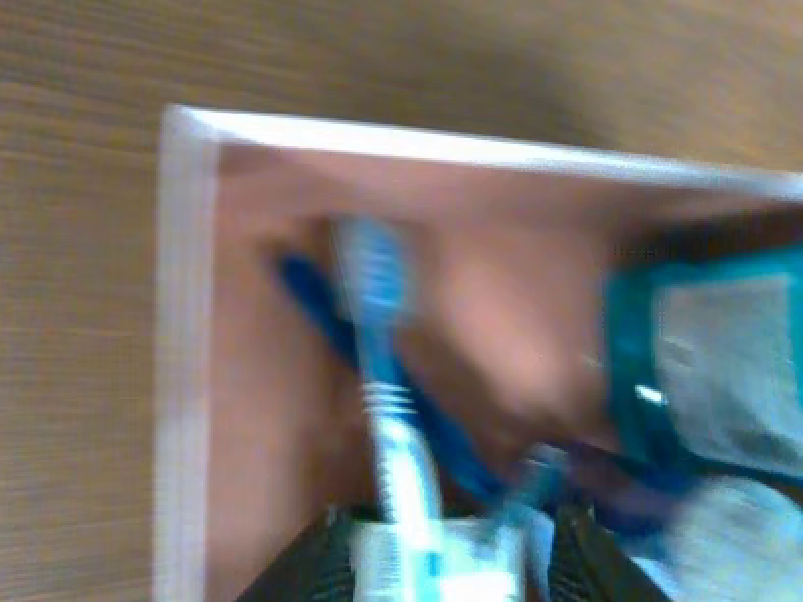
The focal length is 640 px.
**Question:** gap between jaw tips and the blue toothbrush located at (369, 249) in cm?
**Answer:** The fingertips are 13.5 cm from the blue toothbrush located at (369, 249).

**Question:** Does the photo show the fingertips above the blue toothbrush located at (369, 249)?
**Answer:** No.

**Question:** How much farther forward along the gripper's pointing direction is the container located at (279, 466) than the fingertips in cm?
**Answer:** That'd be 10.0 cm.

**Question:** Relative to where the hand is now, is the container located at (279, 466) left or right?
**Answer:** Left!

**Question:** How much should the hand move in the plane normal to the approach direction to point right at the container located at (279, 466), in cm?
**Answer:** The in-plane displacement from the gripper axis to the container located at (279, 466) amounts to 5.9 cm to the left and 6.9 cm down.

